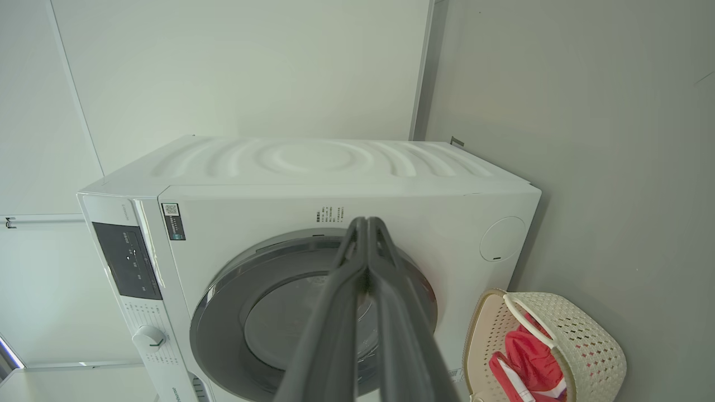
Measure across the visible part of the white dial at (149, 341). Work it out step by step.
Actual span ≈ 4.5 cm
Opposite edges: (137, 330), (158, 348)
Span in pixels = √((158 - 137)² + (348 - 330)²) = 28 px
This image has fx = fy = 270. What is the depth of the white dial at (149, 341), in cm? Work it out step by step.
Depth = focal length · actual span / span in pixels = 270 · 4.5 / 28 = 43.4 cm
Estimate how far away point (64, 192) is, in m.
0.813
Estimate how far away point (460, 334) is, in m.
0.594
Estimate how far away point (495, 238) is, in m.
0.486
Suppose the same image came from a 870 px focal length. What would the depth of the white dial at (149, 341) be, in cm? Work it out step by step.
Depth = focal length · actual span / span in pixels = 870 · 4.5 / 28 = 139.8 cm
